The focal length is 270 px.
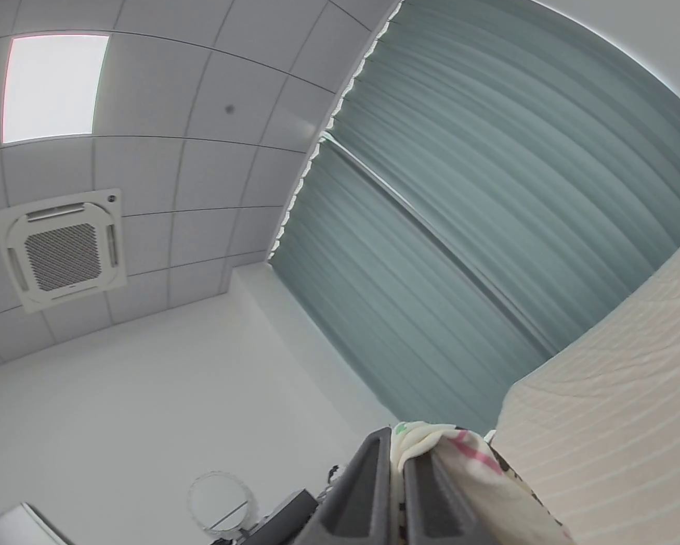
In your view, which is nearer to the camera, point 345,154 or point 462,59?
point 462,59

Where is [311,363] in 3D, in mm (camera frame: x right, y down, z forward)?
(-301, 889, 2582)

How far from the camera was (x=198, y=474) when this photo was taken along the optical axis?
1.739 metres

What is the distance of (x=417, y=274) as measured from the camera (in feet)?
6.590

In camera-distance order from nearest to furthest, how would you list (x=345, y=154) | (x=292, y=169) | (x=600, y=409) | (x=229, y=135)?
(x=600, y=409), (x=229, y=135), (x=345, y=154), (x=292, y=169)

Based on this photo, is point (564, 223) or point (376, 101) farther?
point (376, 101)

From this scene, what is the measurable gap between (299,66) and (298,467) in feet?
10.683

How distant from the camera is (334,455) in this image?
2.196 m

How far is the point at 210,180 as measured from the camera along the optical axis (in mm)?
2096

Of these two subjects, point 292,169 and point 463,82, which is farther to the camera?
point 292,169

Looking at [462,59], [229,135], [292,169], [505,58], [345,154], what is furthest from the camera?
[292,169]

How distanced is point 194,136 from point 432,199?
1.762 metres

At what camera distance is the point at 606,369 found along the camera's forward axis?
0.644 m

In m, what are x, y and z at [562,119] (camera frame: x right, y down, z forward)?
(1.270, -0.953, 1.137)

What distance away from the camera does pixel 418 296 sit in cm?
203.8

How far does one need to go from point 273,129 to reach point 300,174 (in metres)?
0.618

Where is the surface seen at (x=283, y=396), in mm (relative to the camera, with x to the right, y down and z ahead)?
(-581, 1190, 2480)

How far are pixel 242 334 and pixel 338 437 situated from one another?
145.4 cm

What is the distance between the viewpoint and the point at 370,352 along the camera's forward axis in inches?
97.87

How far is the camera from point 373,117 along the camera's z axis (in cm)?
203.2

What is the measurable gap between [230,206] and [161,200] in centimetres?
63.1

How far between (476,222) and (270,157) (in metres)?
1.806

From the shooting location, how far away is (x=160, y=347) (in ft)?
7.836
